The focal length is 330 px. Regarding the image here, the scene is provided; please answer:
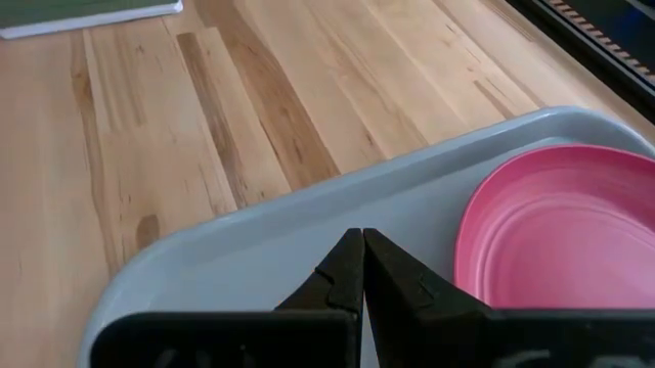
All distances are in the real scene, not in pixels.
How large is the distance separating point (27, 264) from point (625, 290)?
1.386 feet

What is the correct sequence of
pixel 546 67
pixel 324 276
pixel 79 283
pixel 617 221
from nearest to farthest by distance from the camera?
pixel 324 276 < pixel 79 283 < pixel 617 221 < pixel 546 67

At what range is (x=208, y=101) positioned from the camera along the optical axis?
1.021 ft

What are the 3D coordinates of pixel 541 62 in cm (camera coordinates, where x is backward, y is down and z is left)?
(-37.2, -13.9, -23.8)

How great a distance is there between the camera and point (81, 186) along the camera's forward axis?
0.258 m

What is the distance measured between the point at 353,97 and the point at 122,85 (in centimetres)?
22.3

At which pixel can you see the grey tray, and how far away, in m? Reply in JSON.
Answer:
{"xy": [256, 245], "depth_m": 0.240}

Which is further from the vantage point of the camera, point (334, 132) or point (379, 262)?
point (334, 132)

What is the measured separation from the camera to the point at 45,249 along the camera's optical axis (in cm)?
23.1

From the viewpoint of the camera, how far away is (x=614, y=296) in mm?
235

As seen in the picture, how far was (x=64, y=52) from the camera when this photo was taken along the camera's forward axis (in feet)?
1.092

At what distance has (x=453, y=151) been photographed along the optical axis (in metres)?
0.274

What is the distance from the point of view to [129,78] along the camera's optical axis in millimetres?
321

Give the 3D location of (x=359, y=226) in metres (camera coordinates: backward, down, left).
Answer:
(-0.254, 0.031, -0.022)

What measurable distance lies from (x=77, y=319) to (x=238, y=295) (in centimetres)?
10.2

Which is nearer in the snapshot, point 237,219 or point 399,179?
point 237,219

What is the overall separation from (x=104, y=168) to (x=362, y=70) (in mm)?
255

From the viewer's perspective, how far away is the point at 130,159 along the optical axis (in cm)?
27.3
